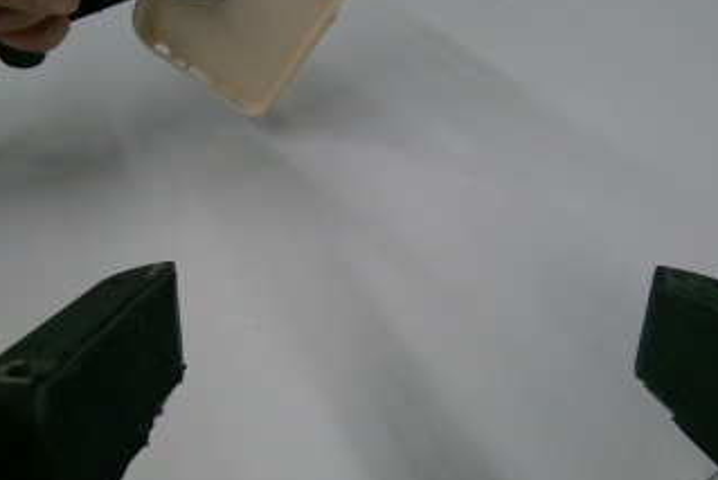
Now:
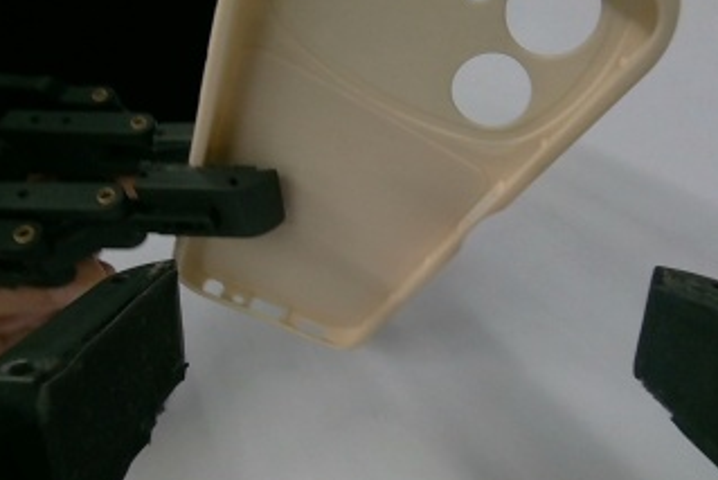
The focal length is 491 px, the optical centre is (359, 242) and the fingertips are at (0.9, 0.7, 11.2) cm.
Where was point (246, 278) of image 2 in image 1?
[186, 46]
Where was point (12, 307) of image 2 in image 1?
out of view
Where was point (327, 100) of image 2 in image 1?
out of view
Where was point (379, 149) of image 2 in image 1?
out of view
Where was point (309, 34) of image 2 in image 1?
out of view
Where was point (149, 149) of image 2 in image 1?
out of view
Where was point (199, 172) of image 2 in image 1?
out of view
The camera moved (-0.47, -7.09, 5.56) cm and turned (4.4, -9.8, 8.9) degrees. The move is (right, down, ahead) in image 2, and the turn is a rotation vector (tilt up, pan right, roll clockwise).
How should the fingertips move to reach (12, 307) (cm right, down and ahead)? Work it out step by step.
Match in image 1: out of view, so can't triangulate
Depth by eye ≈ 15.3 cm
Right of the camera = (x - centre x) * depth / focal length = (12 - 359) * 15.3 / 491 = -10.8 cm
Down from the camera = (y - centre y) * depth / focal length = (307 - 242) * 15.3 / 491 = 2.0 cm
Offset = (right, down, depth) - fingertips = (-10.8, 2.0, 15.3) - (0.9, 0.7, 11.2) = (-11.7, 1.3, 4.1) cm
Between the fingers? no
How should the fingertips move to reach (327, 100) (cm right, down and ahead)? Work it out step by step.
Match in image 1: out of view, so can't triangulate
Depth by eye ≈ 12.4 cm
Right of the camera = (x - centre x) * depth / focal length = (327 - 359) * 12.4 / 491 = -0.8 cm
Down from the camera = (y - centre y) * depth / focal length = (100 - 242) * 12.4 / 491 = -3.6 cm
Offset = (right, down, depth) - fingertips = (-0.8, -3.6, 12.4) - (0.9, 0.7, 11.2) = (-1.7, -4.3, 1.2) cm
Between the fingers? no
